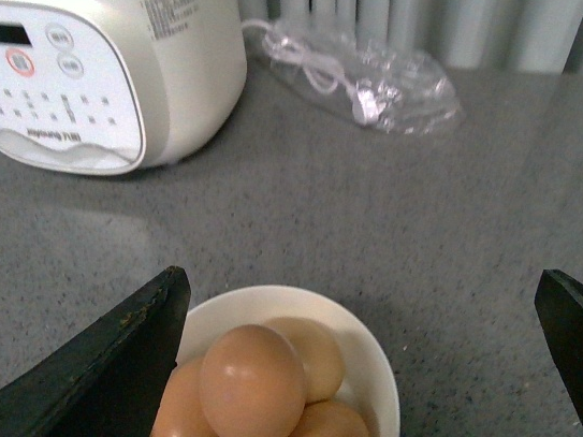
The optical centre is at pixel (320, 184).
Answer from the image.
- Vector, fingertips to the white rice cooker, camera axes x right, y down, z forward, mm.
= -144, -106, 175
- vector from the fingertips to the brown egg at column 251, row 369, camera axes (x right, y down, z forward), in mm?
= -33, 44, 53
